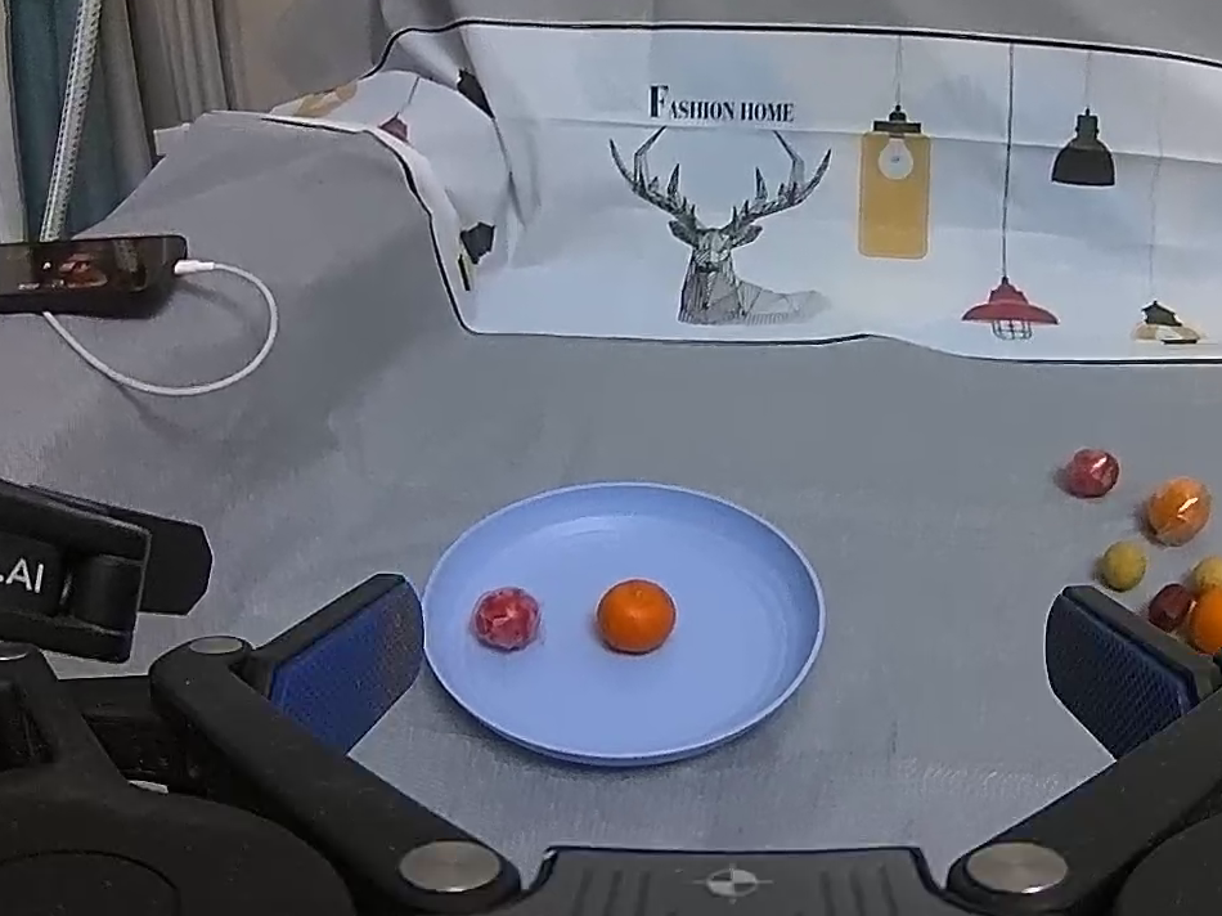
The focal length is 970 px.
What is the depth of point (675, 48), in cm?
81.3
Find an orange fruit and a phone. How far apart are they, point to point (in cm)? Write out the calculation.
Orange fruit: at (633, 616), depth ≈ 45.0 cm
Phone: at (84, 274), depth ≈ 43.0 cm
Gap in the image plane ≈ 34.5 cm
Depth gap = 45.0 − 43.0 = 2.0 cm
Straight-line distance = √(gap in the image plane² + depth gap²) = √(34.5² + 2.0²) = 34.6 cm
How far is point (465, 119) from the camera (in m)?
0.781
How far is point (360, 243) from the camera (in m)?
0.613
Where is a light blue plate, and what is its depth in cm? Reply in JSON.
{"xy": [747, 600], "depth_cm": 48.7}
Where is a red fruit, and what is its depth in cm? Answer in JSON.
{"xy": [504, 616], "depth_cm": 44.7}
